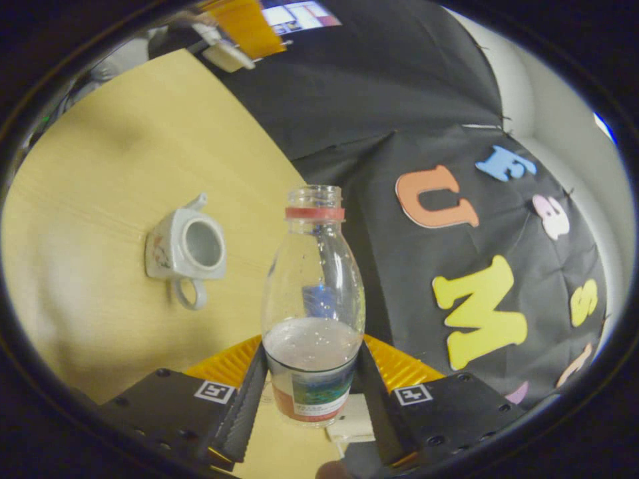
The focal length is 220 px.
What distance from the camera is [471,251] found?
0.61 m

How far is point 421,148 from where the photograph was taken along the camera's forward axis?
889 mm

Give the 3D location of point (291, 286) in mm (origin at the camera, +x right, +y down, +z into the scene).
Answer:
(-13, 25, 96)

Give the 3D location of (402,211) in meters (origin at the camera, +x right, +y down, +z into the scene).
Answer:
(0.313, -0.120, 0.755)

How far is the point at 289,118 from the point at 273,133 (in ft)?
0.40

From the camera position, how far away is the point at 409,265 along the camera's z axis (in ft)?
2.16

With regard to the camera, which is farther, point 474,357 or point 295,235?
point 474,357

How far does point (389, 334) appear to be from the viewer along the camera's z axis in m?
0.57

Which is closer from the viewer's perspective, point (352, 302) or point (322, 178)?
point (352, 302)

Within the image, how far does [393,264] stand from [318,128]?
0.79 meters

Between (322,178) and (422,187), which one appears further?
(322,178)

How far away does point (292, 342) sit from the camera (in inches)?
3.70

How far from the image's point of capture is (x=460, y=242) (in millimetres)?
638

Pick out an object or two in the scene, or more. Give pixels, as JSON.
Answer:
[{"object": "teapot lid", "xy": [228, 57]}, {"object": "white teapot", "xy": [185, 253]}, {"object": "clear water bottle", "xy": [313, 299]}]

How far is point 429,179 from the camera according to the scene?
79.4 cm

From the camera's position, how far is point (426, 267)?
637 millimetres

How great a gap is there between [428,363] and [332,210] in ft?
2.21

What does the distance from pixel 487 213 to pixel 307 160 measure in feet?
2.97
